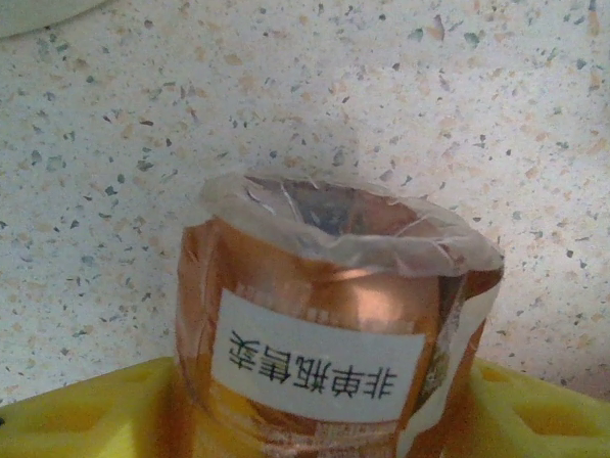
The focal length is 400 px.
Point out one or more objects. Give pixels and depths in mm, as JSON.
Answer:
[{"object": "copper-brown bottle", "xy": [324, 326], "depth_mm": 55}]

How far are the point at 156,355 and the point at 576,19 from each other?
149 mm

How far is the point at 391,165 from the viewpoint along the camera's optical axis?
0.110 meters

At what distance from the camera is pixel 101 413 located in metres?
0.069

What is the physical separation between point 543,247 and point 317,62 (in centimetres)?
8.2

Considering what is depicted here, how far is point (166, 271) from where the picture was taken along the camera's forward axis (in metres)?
0.115

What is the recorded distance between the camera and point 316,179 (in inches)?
4.24

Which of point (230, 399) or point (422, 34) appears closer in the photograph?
point (230, 399)

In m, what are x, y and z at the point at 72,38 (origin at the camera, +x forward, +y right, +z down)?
(0.104, -0.061, -0.050)

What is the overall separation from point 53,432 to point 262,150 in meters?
0.077

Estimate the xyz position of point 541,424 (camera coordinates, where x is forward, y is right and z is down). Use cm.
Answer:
(6.9, 4.1, 3.4)

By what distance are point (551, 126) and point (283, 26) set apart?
0.077m

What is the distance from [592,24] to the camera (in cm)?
10.3

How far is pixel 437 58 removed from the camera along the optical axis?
10.5 centimetres

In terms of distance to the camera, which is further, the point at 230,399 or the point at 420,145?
the point at 420,145

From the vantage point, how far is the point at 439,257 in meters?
0.063

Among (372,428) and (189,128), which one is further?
(189,128)

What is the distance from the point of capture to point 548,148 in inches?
4.28
